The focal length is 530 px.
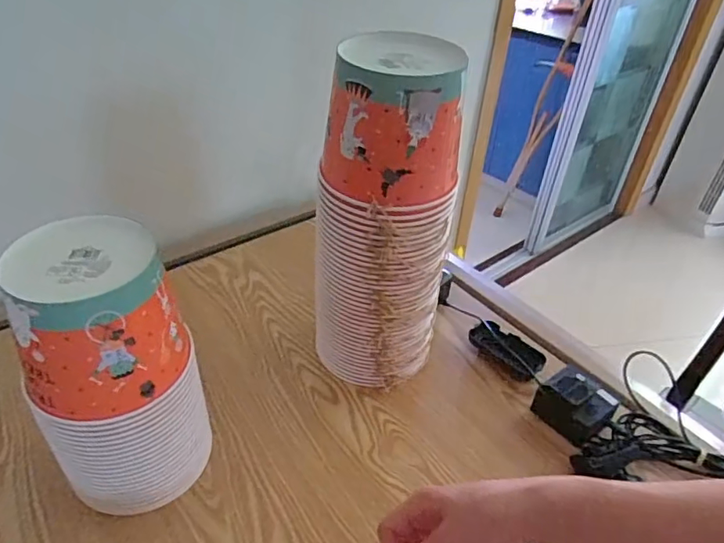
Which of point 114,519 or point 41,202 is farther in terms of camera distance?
point 41,202

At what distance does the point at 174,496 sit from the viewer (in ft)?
1.904

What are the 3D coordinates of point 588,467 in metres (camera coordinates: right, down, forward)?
(0.271, 0.235, 0.646)

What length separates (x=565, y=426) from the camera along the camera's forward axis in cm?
69.0

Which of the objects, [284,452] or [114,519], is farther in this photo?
[284,452]

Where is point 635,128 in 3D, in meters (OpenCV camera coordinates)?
(1.193, -0.624, 2.371)

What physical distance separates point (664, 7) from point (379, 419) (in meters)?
2.109

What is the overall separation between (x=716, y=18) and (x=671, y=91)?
0.314 meters

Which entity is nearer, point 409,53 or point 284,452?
point 409,53

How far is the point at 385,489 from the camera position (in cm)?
61.2

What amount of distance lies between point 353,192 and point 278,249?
44.4cm

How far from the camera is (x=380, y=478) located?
0.624m

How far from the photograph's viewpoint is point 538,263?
2346 millimetres

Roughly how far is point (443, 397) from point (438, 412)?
25mm

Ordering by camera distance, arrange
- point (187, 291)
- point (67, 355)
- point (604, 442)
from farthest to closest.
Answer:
point (187, 291) > point (604, 442) > point (67, 355)

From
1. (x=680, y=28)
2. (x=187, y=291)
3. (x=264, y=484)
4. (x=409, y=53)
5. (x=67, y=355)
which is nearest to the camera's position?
(x=67, y=355)

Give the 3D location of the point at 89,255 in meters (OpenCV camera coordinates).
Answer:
(-0.247, -0.015, 0.465)

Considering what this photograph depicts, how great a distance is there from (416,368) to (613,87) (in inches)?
72.73

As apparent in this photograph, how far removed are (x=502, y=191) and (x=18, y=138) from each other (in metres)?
2.114

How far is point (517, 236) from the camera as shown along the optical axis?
102.93 inches

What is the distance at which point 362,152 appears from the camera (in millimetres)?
527

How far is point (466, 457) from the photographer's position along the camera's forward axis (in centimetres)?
65.3

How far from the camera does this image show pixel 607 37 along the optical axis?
1.985 m
